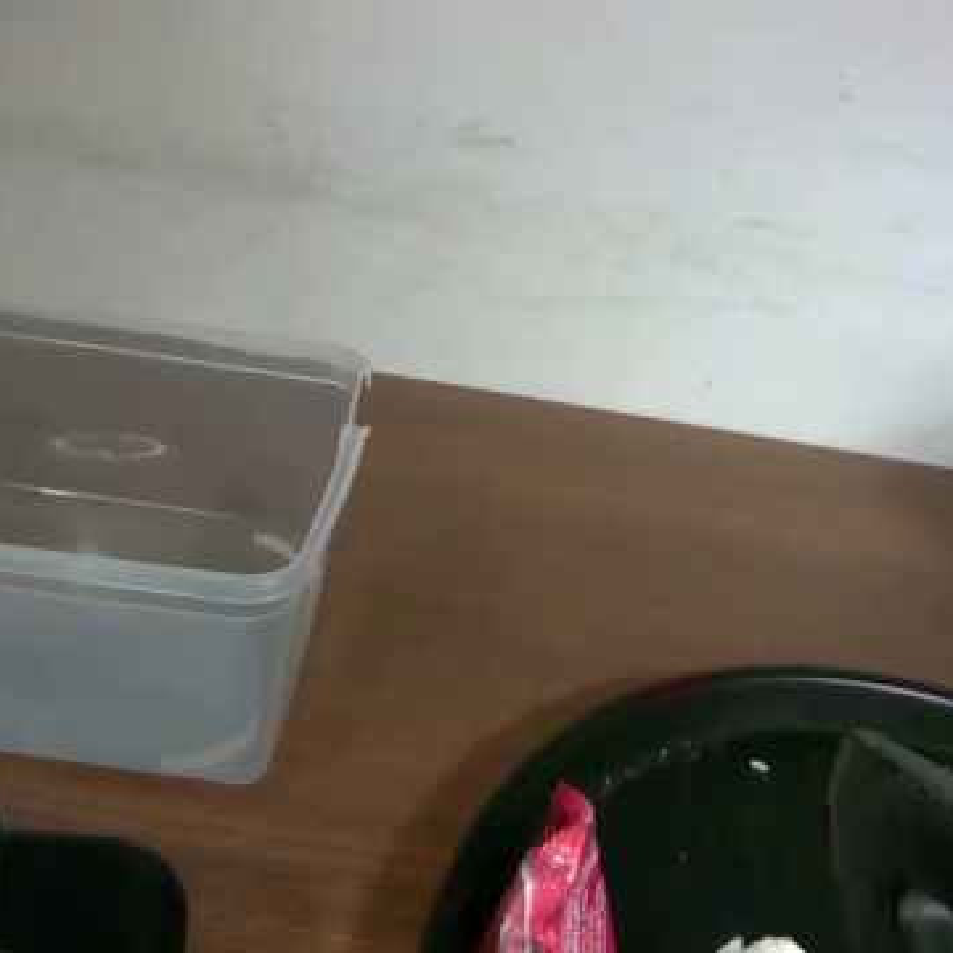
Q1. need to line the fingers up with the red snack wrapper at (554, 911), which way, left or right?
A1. Right, that's it.

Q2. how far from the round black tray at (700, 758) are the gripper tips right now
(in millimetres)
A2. Around 271 millimetres, I'd say.

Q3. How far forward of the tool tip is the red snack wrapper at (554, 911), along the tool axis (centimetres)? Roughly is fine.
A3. I'd say 9 centimetres.

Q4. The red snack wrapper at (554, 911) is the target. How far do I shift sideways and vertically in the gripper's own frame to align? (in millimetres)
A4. Shift 37 millimetres to the right and 135 millimetres down.

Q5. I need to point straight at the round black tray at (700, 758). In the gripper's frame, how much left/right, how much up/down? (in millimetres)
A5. The in-plane displacement from the gripper axis to the round black tray at (700, 758) amounts to 109 millimetres to the right and 171 millimetres down.

